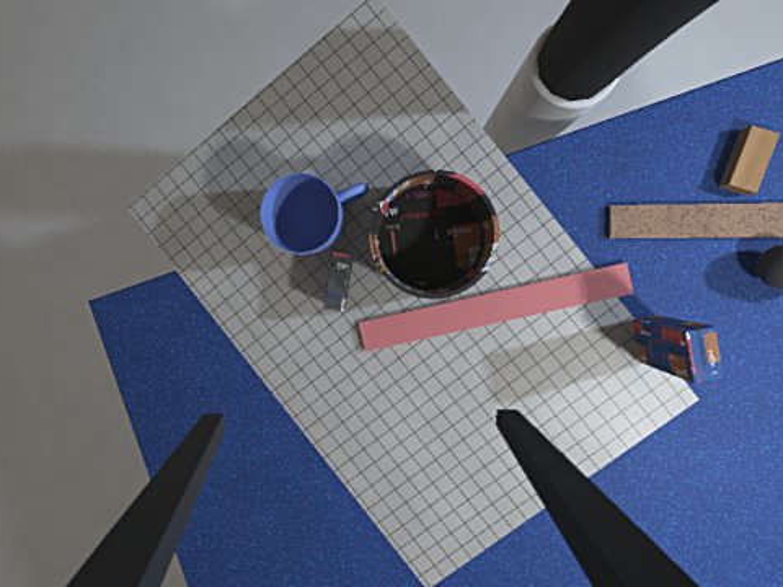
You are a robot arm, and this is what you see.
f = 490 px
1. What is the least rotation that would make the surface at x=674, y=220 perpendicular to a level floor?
90 degrees.
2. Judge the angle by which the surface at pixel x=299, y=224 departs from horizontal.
0 degrees.
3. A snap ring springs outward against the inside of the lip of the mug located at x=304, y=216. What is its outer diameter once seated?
7.6 cm.
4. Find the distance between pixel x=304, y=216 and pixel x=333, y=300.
10.4 cm.
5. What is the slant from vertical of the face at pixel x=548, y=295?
90 degrees.
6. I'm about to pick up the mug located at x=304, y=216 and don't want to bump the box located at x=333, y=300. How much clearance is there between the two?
0.7 cm.
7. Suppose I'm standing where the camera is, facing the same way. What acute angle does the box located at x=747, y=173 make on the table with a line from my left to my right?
71 degrees.
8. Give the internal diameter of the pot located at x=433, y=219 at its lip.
11.3 cm.
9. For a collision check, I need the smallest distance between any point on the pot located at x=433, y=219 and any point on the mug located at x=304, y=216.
1.8 cm.
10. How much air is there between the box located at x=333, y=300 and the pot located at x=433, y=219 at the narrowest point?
2.3 cm.
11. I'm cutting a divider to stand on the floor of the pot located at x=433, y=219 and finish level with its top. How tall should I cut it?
6.3 cm.
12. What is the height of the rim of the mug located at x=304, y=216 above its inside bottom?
6.2 cm.
